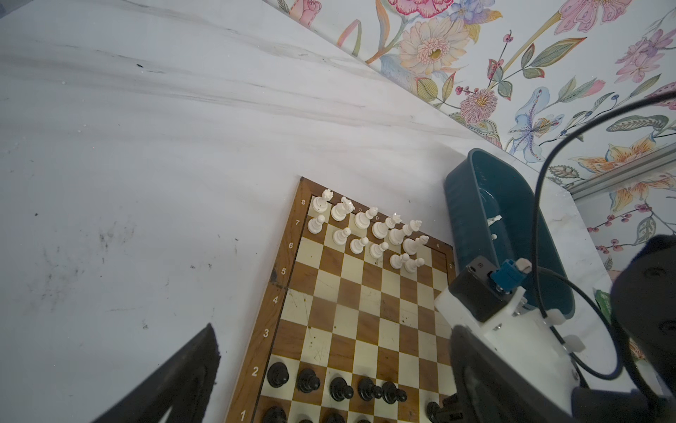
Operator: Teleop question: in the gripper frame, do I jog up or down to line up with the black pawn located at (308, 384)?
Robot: down
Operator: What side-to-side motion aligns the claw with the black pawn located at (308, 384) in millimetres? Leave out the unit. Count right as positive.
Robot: -19
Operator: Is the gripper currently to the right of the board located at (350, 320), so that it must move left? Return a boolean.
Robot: false
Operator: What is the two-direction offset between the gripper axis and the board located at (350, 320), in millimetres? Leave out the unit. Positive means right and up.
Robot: (18, -112)
